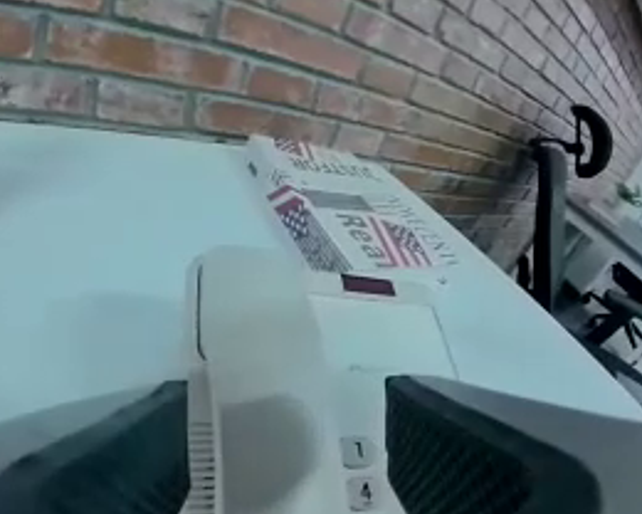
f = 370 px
Compute the depth of pixel (349, 50) in camera coordinates.
A: 81.0 cm B: 49.1 cm

B

is pixel (581, 297) more distant from the lens than pixel (608, 231)
A: No B: Yes

B

What's the camera depth reading for pixel (127, 295)?
A: 24.0 cm B: 12.2 cm

A

What's the depth to pixel (90, 45)?
A: 31.4 cm B: 13.6 cm C: 9.0 cm D: 20.7 cm

A

I want to know how far pixel (588, 231) is from the camera.
A: 67.5 cm B: 134.7 cm

B

Estimate, in the real 3D scene, the distance from pixel (581, 297) to pixel (588, 231).
A: 650.9 cm B: 314.3 cm C: 151.7 cm

C

